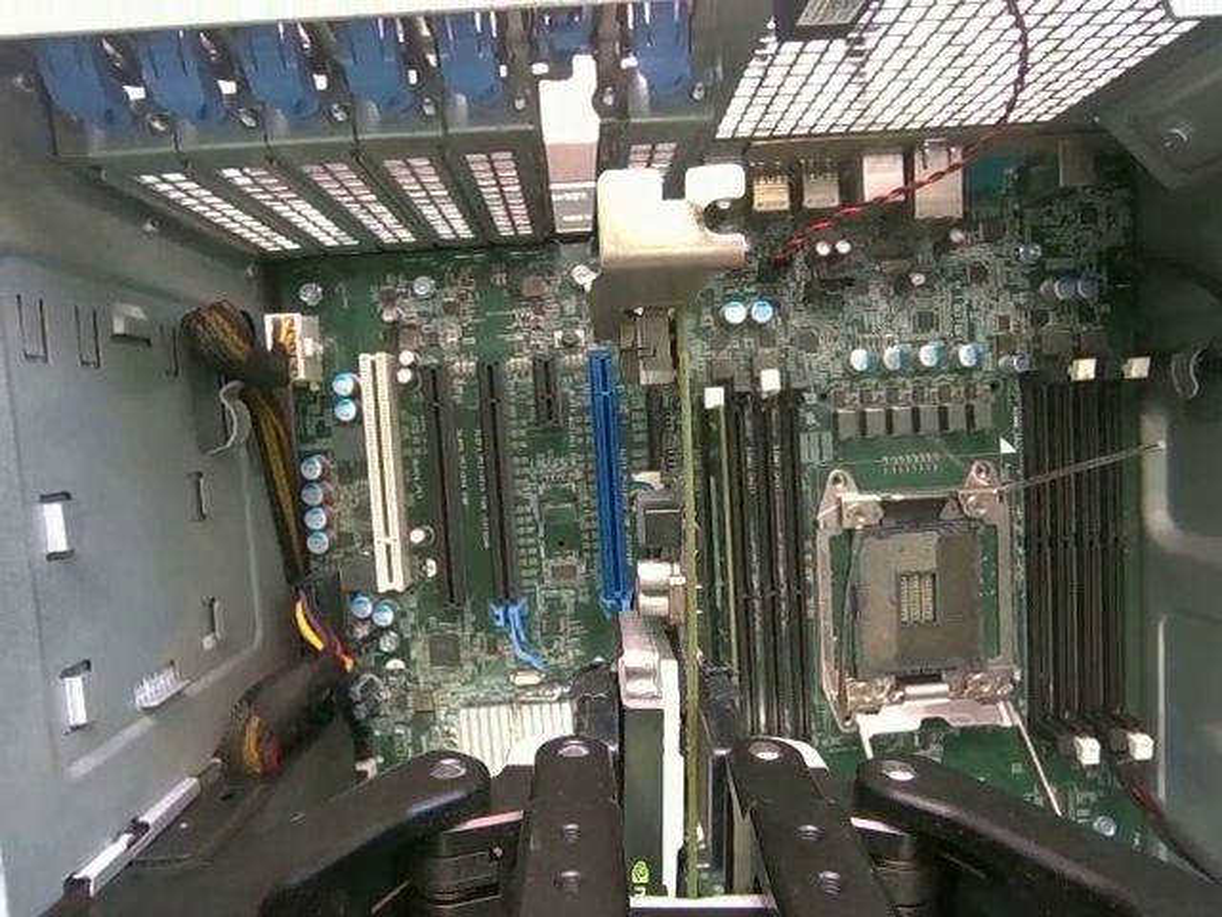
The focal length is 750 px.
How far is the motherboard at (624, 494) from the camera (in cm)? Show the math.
Real size ≈ 31.7 cm
Edges: (301, 489), (1134, 503)
Size in pixels = √((1134 - 301)² + (503 - 489)²) = 833 px
Distance from the camera = focal length × real size / size in pixels = 750 × 31.7 / 833 = 28.5 cm
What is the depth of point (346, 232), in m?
0.24
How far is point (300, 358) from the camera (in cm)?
25.6
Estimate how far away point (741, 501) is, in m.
0.28
